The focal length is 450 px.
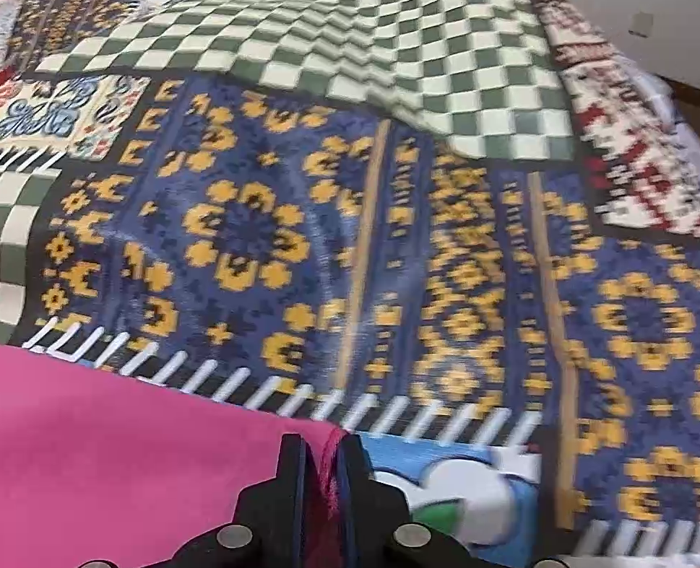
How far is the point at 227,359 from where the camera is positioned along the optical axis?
5.21 inches

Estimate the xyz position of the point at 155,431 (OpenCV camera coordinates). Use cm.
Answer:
(-5.0, 3.7, 10.4)

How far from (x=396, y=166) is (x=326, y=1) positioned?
194 mm

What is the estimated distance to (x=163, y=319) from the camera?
0.429 feet

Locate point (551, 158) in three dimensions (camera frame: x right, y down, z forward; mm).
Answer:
(92, -59, 184)

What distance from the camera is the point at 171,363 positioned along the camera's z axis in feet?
0.420

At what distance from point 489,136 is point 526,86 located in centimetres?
3.9

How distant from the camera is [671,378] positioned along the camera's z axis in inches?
4.92

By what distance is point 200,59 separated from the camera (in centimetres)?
17.6

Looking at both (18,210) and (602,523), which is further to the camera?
(18,210)

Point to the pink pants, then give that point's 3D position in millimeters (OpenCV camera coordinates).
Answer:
[3, 478], at (-91, 48, 83)

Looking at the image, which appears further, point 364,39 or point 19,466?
point 364,39

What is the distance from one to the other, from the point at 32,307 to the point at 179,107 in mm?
96

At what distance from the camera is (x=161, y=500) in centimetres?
9.2

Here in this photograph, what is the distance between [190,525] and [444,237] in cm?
12.2

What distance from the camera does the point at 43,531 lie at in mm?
78

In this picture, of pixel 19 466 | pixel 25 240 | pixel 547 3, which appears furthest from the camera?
pixel 547 3

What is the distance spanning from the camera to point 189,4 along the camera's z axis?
21.5cm
